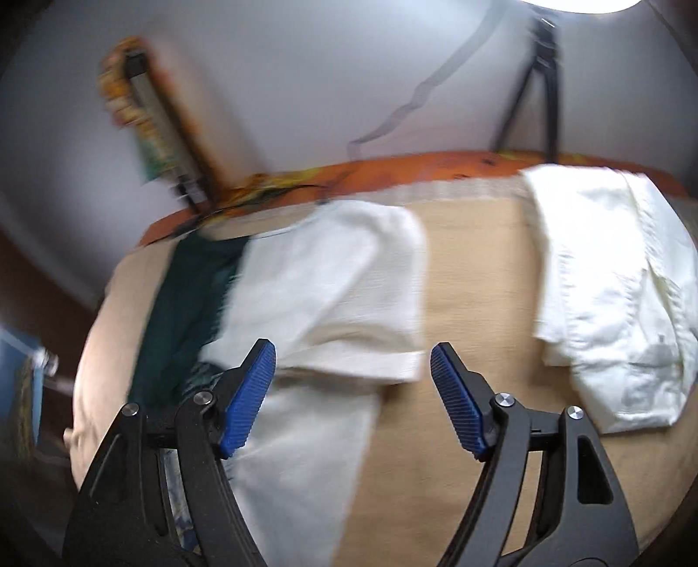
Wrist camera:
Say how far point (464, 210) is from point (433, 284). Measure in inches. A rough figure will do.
4 inches or so.
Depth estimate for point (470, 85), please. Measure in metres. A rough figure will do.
Roughly 0.23 metres.
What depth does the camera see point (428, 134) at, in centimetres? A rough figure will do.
Around 30 centimetres.
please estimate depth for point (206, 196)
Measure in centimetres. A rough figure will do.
About 35 centimetres.
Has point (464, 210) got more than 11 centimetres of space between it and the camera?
yes
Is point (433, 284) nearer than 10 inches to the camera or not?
yes
